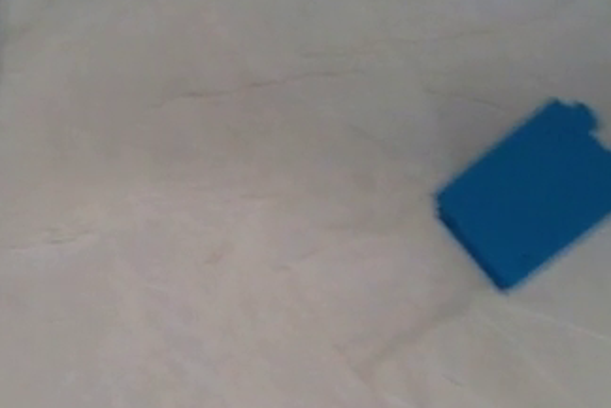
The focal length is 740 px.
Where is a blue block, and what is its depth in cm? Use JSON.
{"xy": [551, 184], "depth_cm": 18.1}
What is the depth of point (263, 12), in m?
0.240
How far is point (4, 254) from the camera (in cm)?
26.6
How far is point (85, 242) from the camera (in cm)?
25.6
